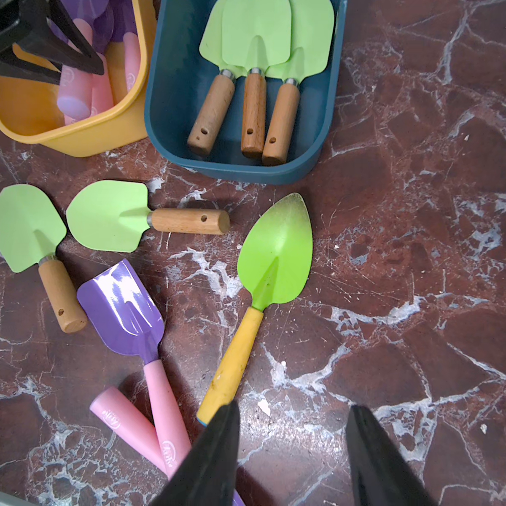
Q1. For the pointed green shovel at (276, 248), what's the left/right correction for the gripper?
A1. 1.7 centimeters left.

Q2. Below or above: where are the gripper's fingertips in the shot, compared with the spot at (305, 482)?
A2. Above.

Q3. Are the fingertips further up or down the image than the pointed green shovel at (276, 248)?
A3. Down.

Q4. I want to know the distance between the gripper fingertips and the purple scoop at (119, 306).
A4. 26.4 centimeters.

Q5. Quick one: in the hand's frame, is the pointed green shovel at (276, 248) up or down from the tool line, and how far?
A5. 3.5 centimeters down.

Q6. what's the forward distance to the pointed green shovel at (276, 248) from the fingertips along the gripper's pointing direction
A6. 19.8 centimeters.

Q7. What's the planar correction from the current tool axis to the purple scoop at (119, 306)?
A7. 17.8 centimeters left, 8.7 centimeters down.

